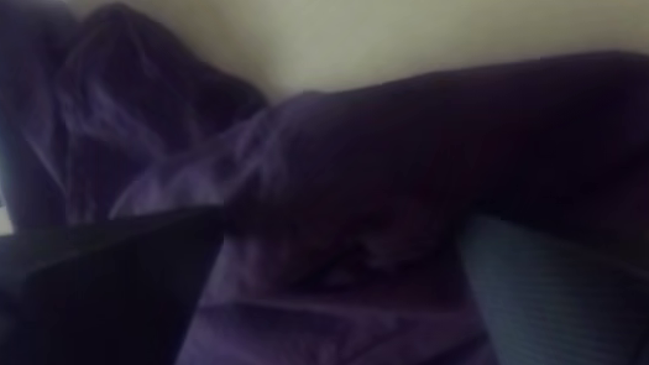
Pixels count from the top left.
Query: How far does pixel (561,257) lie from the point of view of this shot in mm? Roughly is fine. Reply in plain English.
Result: Judging by eye, pixel (561,257) is 64mm from the camera.
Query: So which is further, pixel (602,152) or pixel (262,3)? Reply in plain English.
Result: Checking pixel (602,152) against pixel (262,3), the farther from the camera turns out to be pixel (262,3).
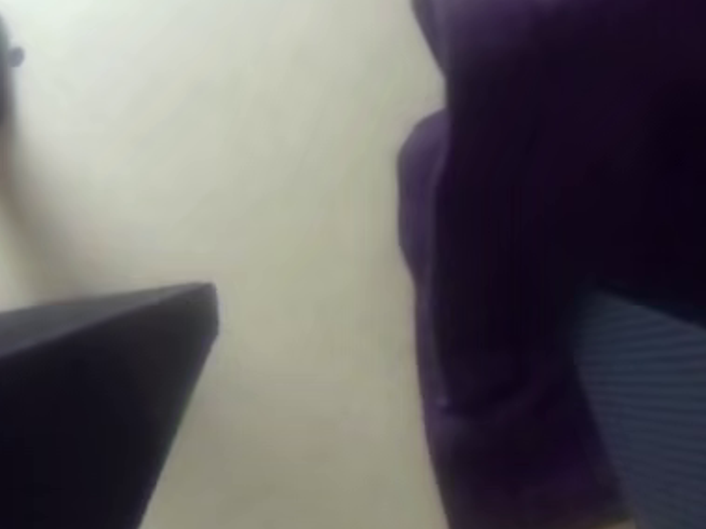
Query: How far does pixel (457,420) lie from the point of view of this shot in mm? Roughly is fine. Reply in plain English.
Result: Judging by eye, pixel (457,420) is 123mm from the camera.
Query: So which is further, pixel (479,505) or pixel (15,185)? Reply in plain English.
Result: Checking pixel (479,505) against pixel (15,185), the farther from the camera turns out to be pixel (15,185).
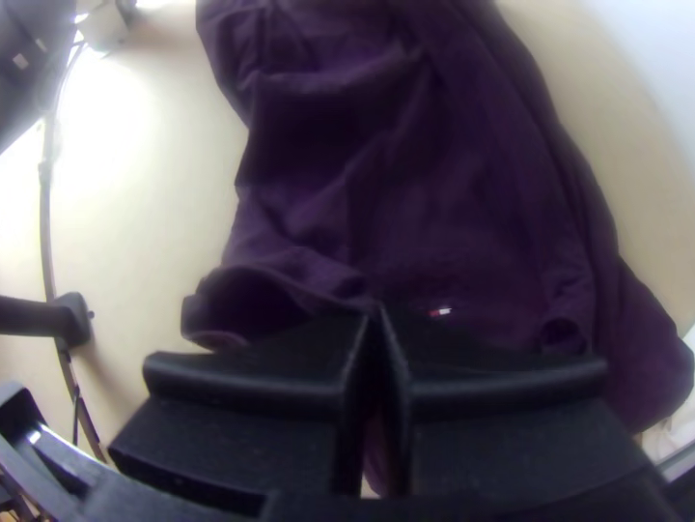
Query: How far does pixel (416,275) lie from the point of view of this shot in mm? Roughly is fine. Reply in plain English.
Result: Judging by eye, pixel (416,275) is 180mm from the camera.
